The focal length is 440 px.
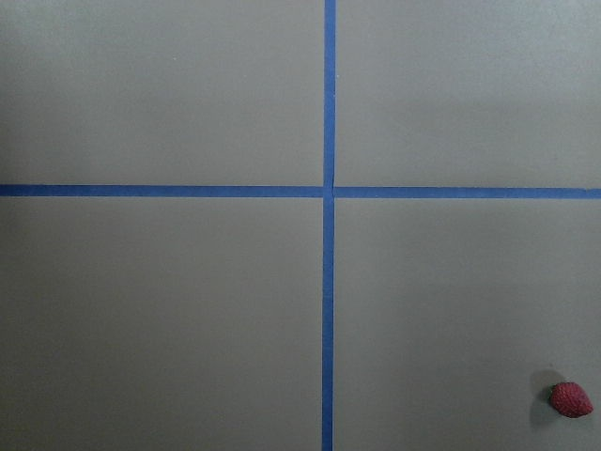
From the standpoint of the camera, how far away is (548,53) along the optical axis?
0.389 m

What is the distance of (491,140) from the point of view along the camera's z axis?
15.36 inches

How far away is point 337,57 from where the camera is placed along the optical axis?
0.382 m

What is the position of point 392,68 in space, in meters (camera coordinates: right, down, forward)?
(0.080, -0.141, 0.384)

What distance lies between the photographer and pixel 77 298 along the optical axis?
0.383 m

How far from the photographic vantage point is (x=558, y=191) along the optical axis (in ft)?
1.295

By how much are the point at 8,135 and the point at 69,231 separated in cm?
9.7

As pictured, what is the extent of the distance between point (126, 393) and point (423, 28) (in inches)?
16.34

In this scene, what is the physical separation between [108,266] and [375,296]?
23.7 cm

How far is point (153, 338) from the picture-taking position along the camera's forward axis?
1.268ft

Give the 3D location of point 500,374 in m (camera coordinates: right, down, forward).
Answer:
(0.183, 0.134, 0.399)

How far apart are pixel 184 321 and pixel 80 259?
0.105 meters

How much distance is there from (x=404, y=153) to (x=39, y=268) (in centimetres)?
33.5

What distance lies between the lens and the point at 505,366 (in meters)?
0.399

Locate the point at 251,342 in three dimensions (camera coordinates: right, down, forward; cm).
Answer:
(-4.4, 10.2, 39.0)

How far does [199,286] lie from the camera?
386mm

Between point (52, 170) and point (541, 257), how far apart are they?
1.446 ft

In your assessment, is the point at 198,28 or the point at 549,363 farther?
the point at 549,363

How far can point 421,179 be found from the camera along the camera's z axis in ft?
1.278
